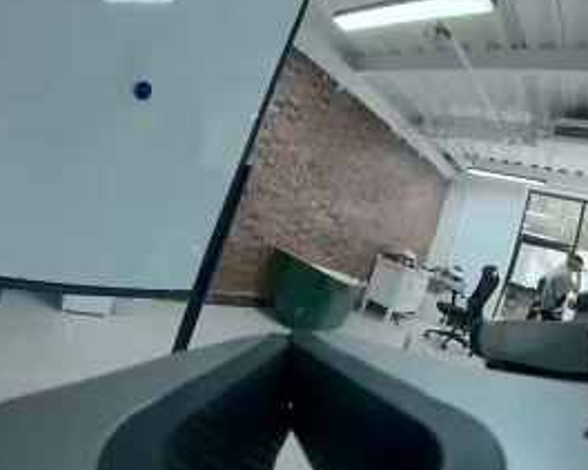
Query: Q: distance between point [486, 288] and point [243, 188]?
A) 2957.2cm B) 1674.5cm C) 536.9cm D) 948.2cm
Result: C
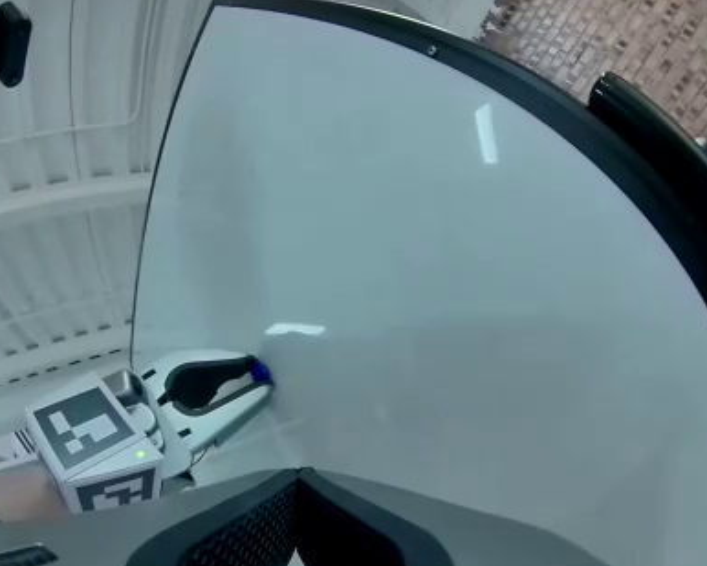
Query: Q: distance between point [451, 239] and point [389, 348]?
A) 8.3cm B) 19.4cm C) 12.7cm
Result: A
